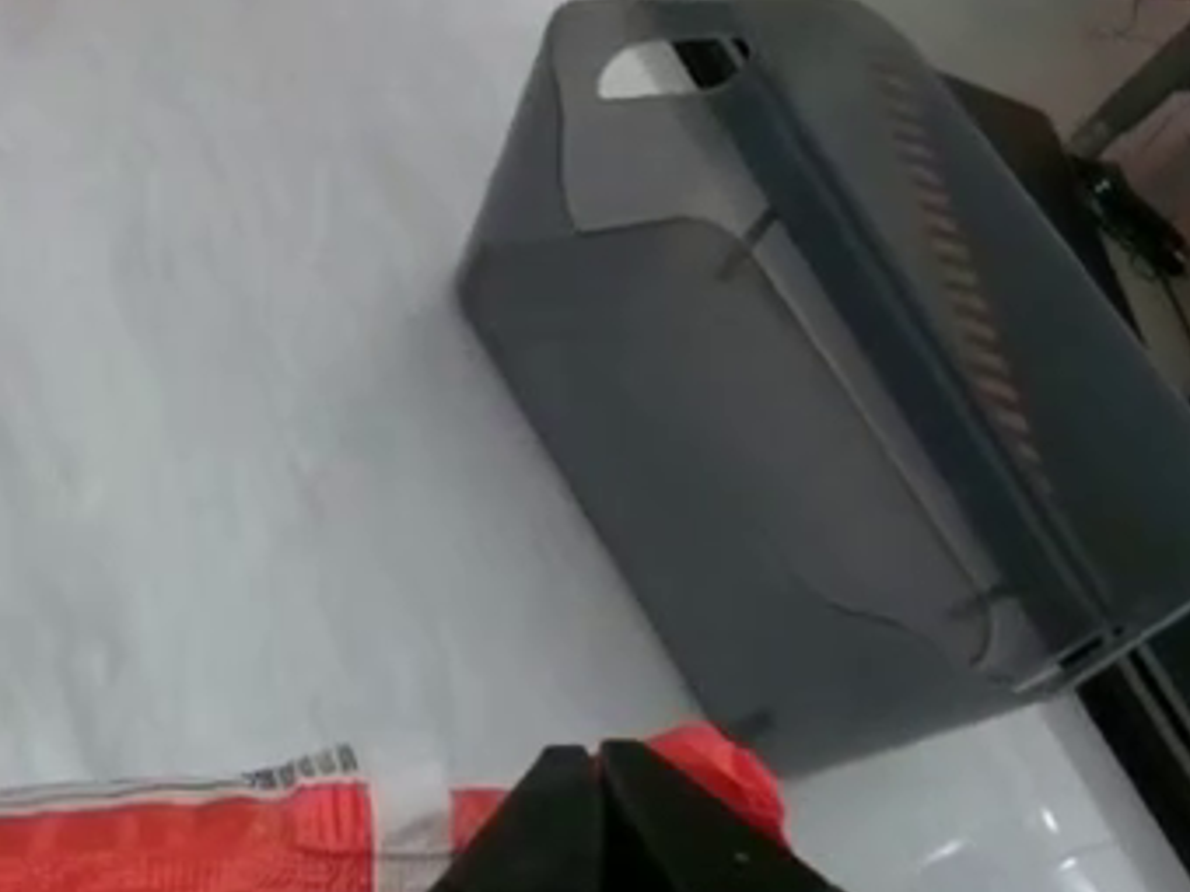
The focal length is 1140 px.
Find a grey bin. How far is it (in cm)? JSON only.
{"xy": [890, 379], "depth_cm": 37.9}
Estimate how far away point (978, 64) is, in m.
2.383
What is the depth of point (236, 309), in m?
0.288
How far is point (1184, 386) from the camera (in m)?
2.072
